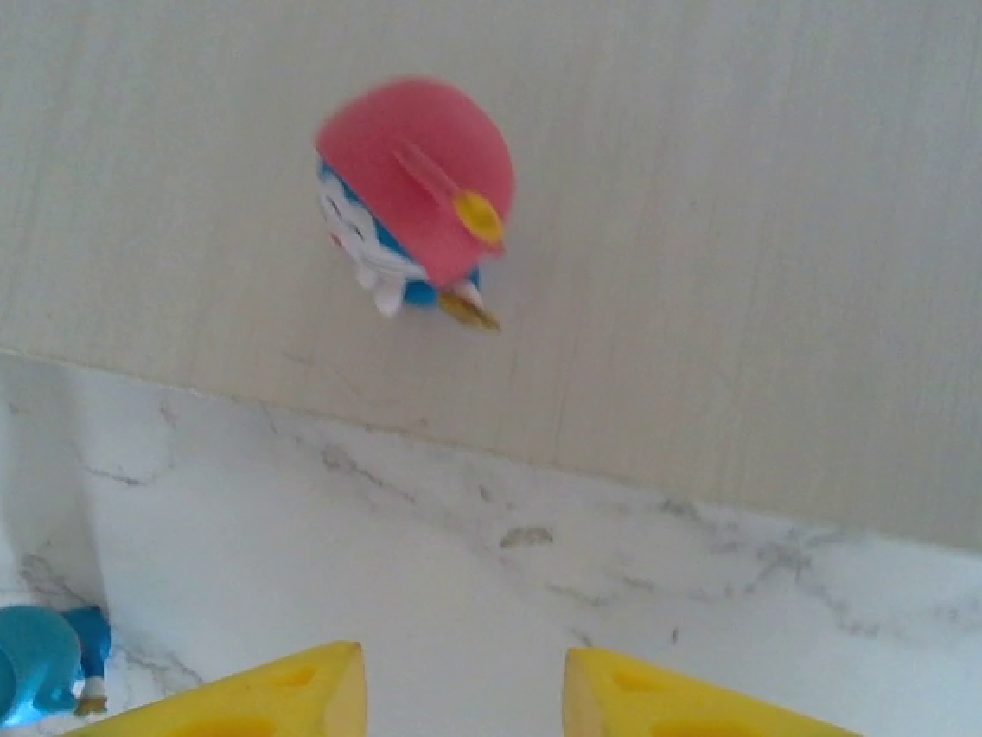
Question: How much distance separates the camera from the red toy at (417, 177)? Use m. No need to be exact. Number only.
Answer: 0.09

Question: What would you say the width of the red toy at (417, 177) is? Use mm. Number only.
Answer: 27

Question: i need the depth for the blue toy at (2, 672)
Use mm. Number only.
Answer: 156

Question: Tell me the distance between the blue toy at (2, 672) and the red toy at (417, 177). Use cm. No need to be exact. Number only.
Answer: 15

